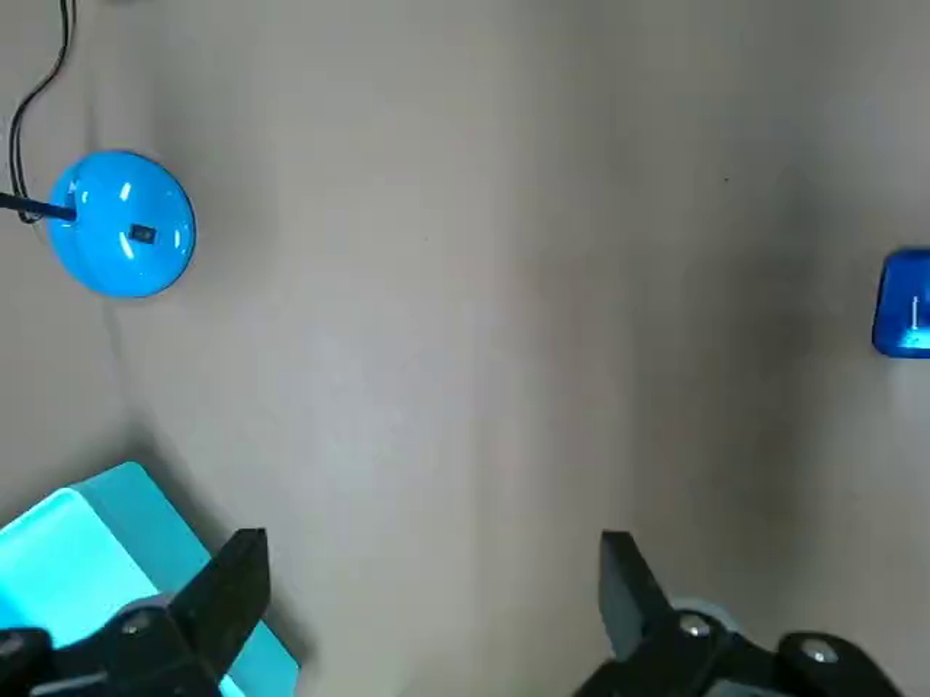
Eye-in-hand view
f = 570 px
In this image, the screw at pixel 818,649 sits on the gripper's right.
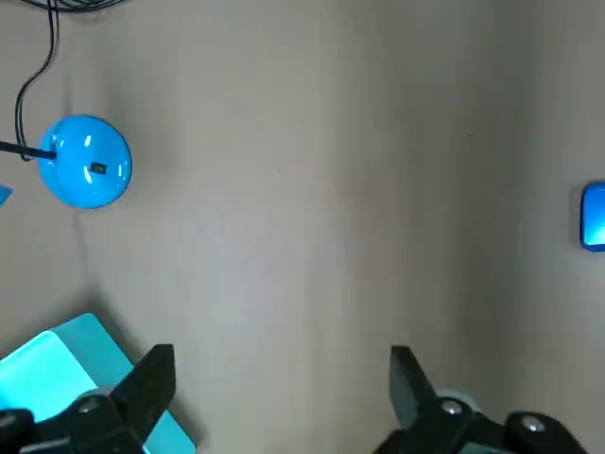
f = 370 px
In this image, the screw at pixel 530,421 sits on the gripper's right.
